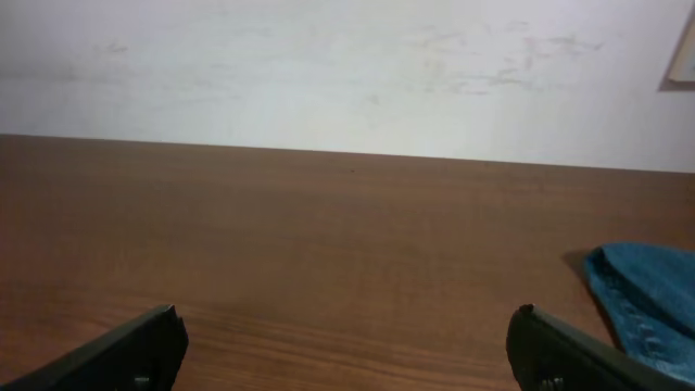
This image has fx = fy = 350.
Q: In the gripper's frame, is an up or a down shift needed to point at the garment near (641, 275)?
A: The gripper should go down.
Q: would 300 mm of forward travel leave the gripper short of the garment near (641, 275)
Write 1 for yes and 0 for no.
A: 0
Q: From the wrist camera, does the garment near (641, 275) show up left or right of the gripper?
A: Right, as far as I can tell.
